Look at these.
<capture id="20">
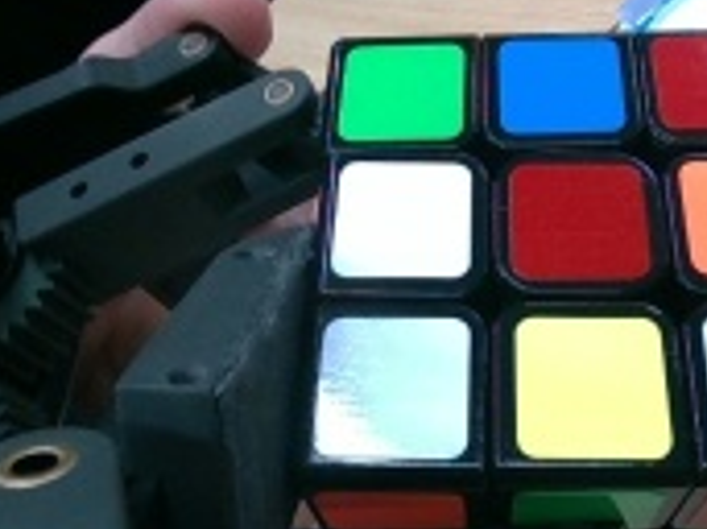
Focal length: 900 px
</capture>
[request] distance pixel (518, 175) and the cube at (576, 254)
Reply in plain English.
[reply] From pixel (518, 175) to the cube at (576, 254) it is 1.1 cm.
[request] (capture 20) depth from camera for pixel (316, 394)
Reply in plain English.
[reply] The depth of pixel (316, 394) is 8.6 cm.
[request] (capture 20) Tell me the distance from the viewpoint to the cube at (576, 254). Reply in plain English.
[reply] Along the camera's viewing axis, the cube at (576, 254) is 8.8 cm out.
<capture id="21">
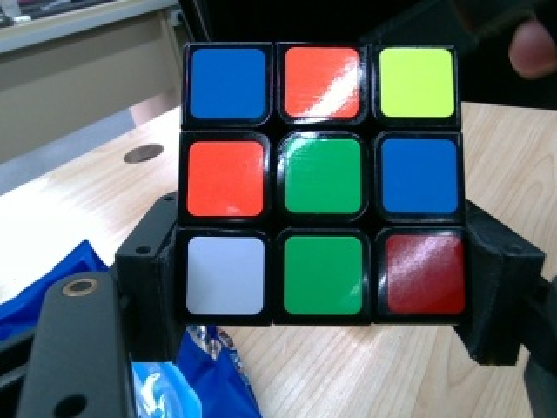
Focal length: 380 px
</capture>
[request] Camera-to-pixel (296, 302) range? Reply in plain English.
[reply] The depth of pixel (296, 302) is 7.9 cm.
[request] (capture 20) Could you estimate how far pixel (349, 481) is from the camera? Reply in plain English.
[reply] The depth at pixel (349, 481) is 8.2 cm.
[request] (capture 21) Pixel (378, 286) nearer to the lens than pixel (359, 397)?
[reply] yes
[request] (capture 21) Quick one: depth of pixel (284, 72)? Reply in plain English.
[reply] The z-distance from the camera to pixel (284, 72) is 8.3 cm.
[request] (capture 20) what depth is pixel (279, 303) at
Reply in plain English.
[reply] Pixel (279, 303) is at a depth of 8.4 cm.
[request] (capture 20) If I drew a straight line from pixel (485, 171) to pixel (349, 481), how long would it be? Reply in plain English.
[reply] The segment joining pixel (485, 171) and pixel (349, 481) has a length of 3.6 cm.
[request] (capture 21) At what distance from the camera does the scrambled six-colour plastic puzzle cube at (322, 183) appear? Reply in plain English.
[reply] From the lens, the scrambled six-colour plastic puzzle cube at (322, 183) is about 8.2 cm away.
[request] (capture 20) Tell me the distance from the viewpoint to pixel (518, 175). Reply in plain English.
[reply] Pixel (518, 175) appears at a camera distance of 9.4 cm.
